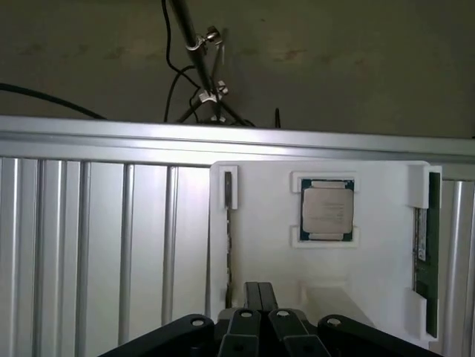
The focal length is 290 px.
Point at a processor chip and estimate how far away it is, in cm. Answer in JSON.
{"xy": [327, 198], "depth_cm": 24.5}
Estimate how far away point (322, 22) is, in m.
1.14
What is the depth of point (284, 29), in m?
1.14
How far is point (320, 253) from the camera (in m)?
0.26
